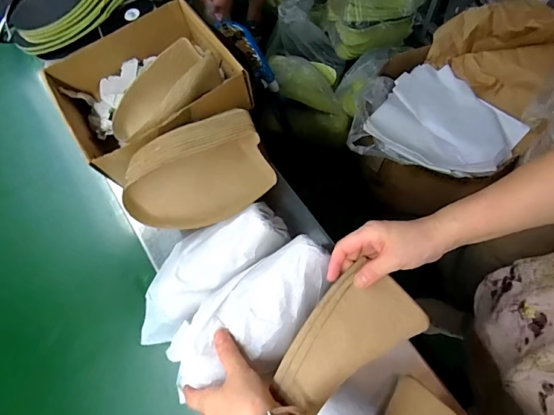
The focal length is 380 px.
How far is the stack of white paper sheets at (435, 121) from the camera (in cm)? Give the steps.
Opposite edges: (394, 82), (503, 165)
Real span ≈ 35.1 cm
Apparent span = sqrt((503 - 394)^2 + (165 - 82)^2) = 137 px
Distance = focal length * real span / apparent span = 380 * 35.1 / 137 = 97.4 cm
